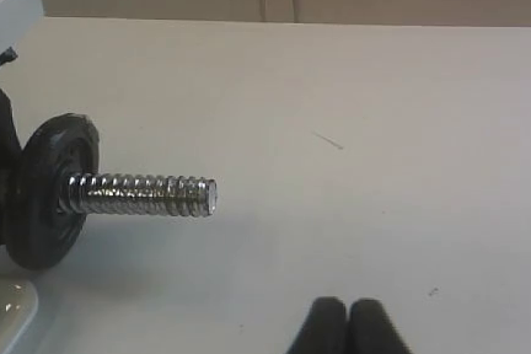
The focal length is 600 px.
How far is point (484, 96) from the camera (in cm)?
51.2
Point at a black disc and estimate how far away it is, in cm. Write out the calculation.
Position in the image: (41, 232)
Endpoints: (29, 268), (69, 114)
Apparent size = √((69 − 29)² + (268 − 114)²) = 159 px
Real size ≈ 8.6 cm
Distance = focal length × real size ÷ apparent size = 600 × 8.6 ÷ 159 = 32.5 cm
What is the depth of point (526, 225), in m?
0.372
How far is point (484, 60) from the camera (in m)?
0.573
